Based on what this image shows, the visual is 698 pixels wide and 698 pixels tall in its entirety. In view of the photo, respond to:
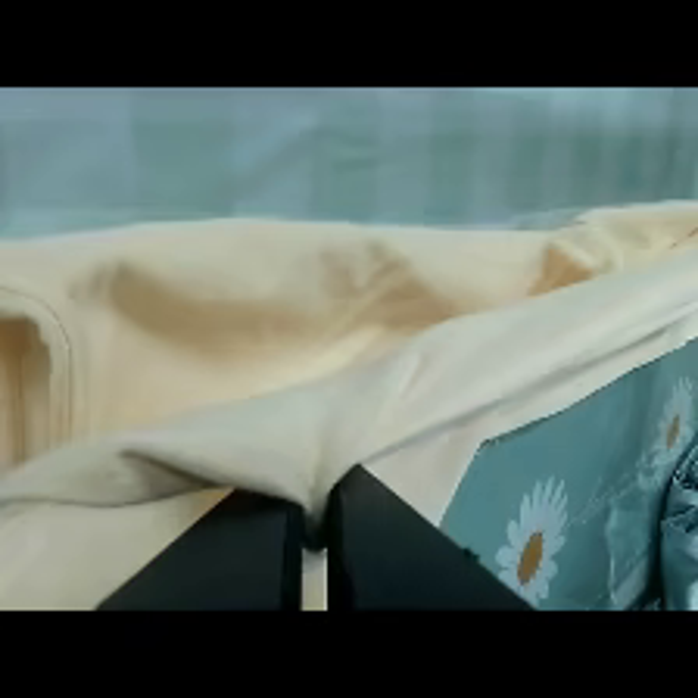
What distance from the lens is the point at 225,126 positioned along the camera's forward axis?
25.0cm

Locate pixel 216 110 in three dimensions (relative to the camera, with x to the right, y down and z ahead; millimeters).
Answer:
(-36, -82, 246)

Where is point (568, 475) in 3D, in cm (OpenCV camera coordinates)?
(18.0, 8.5, 55.2)

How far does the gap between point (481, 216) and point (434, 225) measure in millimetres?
42

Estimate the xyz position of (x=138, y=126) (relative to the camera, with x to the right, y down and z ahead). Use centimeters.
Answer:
(-5.6, -7.1, 22.5)

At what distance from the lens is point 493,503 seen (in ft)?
1.521

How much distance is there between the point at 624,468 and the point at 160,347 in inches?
20.80

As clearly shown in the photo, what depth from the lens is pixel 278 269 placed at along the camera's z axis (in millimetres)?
274

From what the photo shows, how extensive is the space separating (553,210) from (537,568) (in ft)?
0.856

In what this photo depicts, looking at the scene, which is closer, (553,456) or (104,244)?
(104,244)

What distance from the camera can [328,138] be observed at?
288mm

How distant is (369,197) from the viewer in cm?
31.3

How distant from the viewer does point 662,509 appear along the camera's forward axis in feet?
2.563

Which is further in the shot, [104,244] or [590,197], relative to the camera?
[590,197]

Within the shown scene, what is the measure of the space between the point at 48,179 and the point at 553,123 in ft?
1.017

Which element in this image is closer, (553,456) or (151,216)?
(151,216)

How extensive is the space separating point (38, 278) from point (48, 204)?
0.069 feet

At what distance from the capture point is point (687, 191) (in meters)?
0.626

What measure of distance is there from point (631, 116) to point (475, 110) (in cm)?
20.0

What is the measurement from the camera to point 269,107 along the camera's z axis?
0.861 ft

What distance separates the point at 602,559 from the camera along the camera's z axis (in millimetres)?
660

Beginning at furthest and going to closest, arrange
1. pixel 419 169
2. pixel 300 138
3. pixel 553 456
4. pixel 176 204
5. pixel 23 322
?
pixel 553 456 → pixel 419 169 → pixel 300 138 → pixel 176 204 → pixel 23 322

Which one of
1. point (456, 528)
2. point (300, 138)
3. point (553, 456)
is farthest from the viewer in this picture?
point (553, 456)
